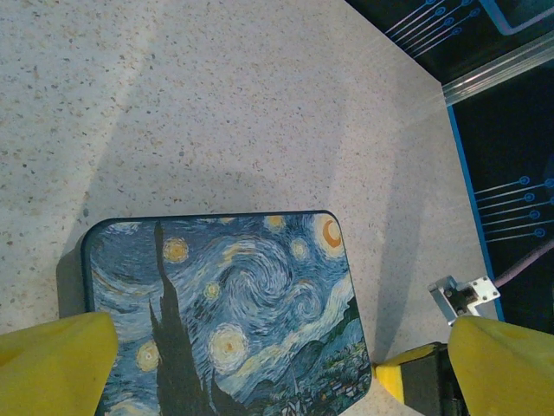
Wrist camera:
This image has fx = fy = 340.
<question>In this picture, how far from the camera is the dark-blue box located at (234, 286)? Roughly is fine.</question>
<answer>178 mm</answer>
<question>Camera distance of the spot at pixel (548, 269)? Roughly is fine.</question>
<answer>643 mm</answer>
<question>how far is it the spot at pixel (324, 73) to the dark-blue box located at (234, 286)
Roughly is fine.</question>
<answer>354 mm</answer>
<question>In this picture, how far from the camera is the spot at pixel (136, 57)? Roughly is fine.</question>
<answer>262 mm</answer>
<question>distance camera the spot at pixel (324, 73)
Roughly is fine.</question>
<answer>443 mm</answer>
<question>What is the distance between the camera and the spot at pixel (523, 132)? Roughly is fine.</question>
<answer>707 mm</answer>
